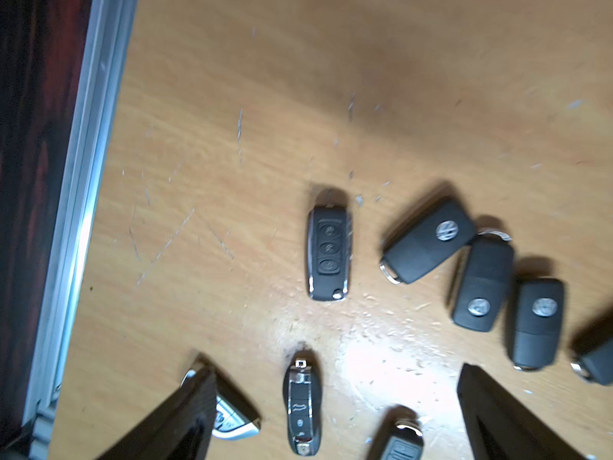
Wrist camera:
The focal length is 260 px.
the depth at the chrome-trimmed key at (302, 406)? About 8.0 inches from the camera.
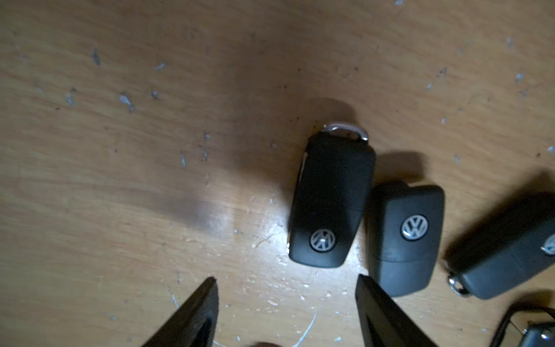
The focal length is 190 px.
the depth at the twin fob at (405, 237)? About 3.8 inches from the camera.
